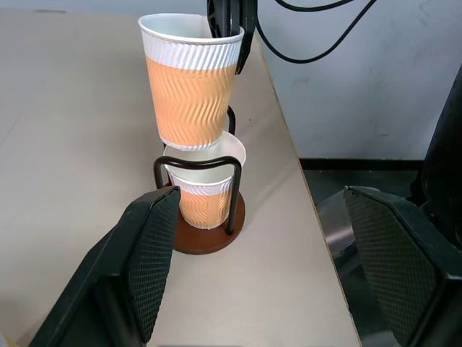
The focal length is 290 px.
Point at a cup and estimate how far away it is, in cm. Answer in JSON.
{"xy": [191, 64], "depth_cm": 17.9}
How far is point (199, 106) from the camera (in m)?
0.202
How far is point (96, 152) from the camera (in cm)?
35.8
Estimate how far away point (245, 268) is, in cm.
27.9
